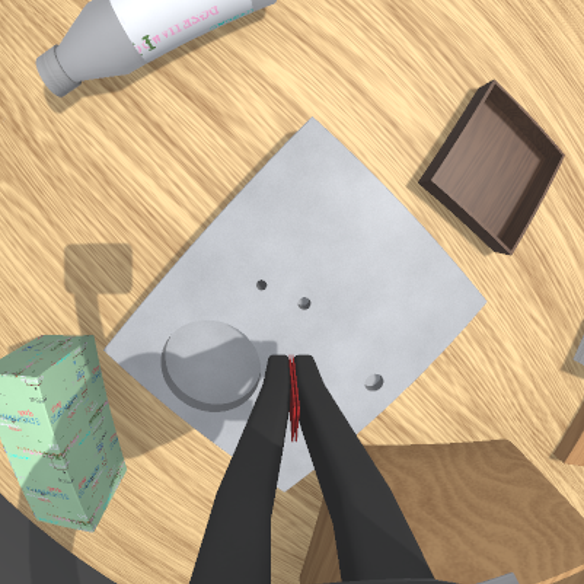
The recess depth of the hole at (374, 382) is 0.7 centimeters.
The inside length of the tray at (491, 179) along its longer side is 7.7 centimeters.
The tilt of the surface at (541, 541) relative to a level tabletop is 90°.
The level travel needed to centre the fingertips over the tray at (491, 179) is 16.4 centimeters.
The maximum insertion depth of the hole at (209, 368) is 0.9 centimeters.
